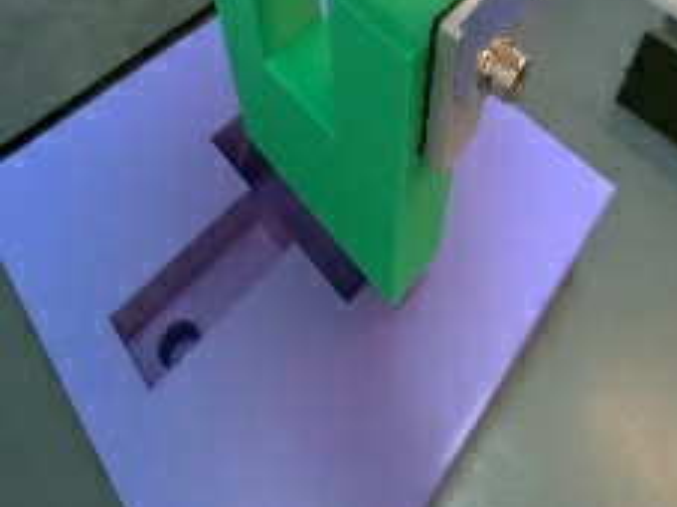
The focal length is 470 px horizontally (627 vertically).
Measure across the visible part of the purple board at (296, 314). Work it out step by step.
True size ≈ 23.8 cm
Edges: (25, 152), (475, 422)
Size in pixels = sqrt((475 - 25)^2 + (422 - 152)^2) = 525 px
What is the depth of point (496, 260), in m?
0.216
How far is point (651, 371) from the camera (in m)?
0.249
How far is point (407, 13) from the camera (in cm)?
12.1
